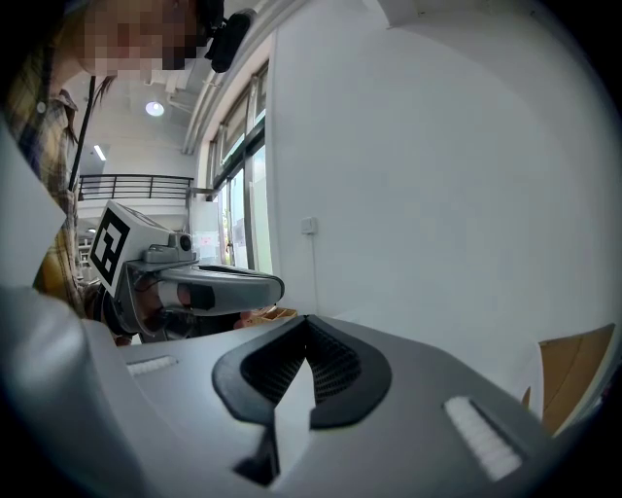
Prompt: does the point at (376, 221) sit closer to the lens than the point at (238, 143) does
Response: Yep

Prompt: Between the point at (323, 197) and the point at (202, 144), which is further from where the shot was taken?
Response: point at (202, 144)

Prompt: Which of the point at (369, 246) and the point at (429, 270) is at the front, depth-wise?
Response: point at (429, 270)

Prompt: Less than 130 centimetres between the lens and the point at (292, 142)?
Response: Yep

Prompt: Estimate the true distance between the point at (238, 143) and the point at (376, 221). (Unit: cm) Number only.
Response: 282.9

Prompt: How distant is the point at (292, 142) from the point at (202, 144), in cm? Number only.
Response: 451.5

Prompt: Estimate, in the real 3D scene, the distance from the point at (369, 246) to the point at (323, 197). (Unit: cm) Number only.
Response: 34.5

